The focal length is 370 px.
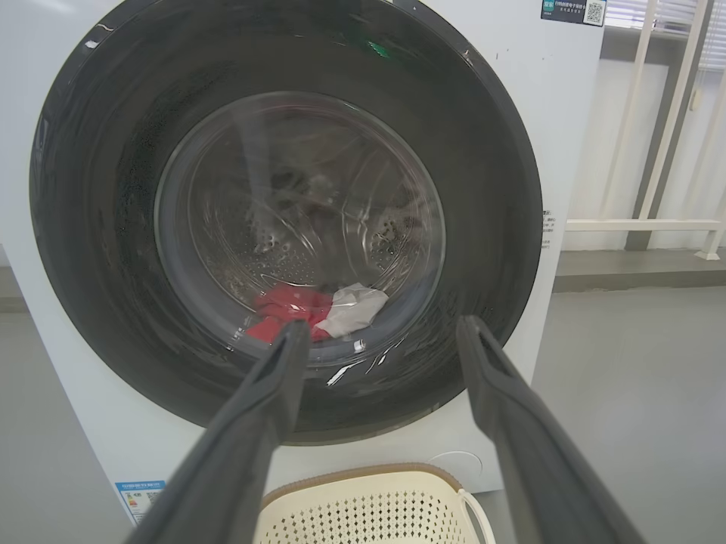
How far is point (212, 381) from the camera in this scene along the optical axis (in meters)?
0.412

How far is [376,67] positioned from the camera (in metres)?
0.294

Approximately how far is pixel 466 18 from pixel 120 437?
0.596m

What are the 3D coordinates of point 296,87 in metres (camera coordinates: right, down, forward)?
(-0.056, -0.156, 0.310)

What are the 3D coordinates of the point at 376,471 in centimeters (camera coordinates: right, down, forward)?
(1.9, 27.1, 50.1)

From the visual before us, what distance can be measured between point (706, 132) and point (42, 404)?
2.163 meters

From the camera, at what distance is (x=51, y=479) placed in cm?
65.8

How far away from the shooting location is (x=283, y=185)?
0.406m

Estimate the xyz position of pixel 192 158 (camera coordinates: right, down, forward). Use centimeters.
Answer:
(-15.9, -10.7, 35.4)

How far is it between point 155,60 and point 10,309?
126.1 cm

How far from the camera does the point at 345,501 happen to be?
19.83 inches

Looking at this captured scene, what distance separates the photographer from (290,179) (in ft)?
1.315

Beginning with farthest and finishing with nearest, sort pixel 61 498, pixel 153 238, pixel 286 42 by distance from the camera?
pixel 61 498
pixel 153 238
pixel 286 42

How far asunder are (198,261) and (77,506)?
50.7 centimetres

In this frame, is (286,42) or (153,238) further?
(153,238)

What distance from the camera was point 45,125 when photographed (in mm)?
293

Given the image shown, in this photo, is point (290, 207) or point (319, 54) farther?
point (290, 207)

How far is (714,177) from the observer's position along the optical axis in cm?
127.7

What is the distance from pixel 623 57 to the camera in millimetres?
1111

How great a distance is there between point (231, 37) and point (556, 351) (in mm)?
977

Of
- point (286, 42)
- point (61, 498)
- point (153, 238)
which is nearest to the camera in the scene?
point (286, 42)

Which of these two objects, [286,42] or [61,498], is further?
[61,498]

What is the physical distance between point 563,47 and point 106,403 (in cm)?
61.8
